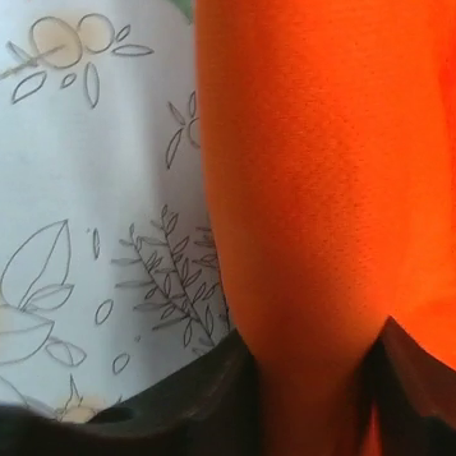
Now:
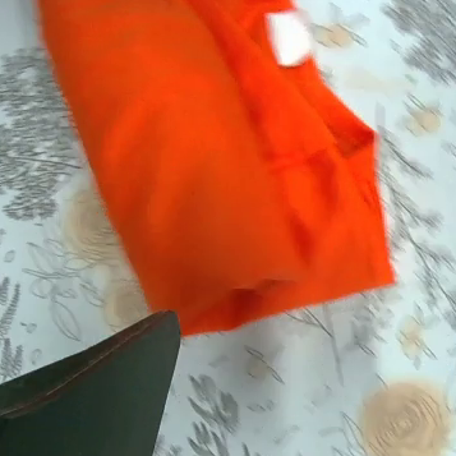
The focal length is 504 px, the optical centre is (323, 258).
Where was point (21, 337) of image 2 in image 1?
out of view
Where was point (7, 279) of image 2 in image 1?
out of view
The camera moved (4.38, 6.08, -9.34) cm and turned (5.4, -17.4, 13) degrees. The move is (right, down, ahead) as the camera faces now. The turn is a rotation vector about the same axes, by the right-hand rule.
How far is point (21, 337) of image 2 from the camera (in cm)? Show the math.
Match in image 1: out of view, so can't triangulate
Estimated depth ~ 22.8 cm
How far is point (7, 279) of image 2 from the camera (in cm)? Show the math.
Match in image 1: out of view, so can't triangulate
Estimated depth ~ 22.9 cm
